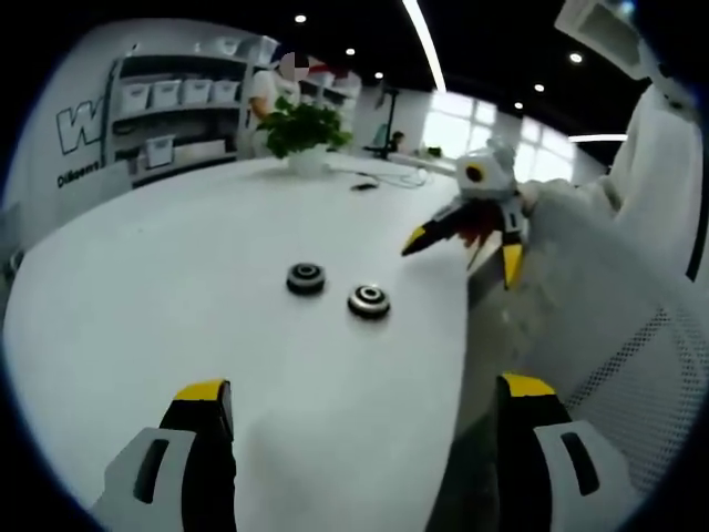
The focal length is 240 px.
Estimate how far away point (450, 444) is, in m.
0.13
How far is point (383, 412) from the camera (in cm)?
15.0
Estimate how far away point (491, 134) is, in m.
3.50
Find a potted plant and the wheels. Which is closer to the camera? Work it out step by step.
Potted plant: pixel (301, 128), depth ≈ 68.7 cm
Wheels: pixel (306, 277), depth ≈ 24.5 cm
Comparison: 24.5 < 68.7
Closer to the camera: wheels
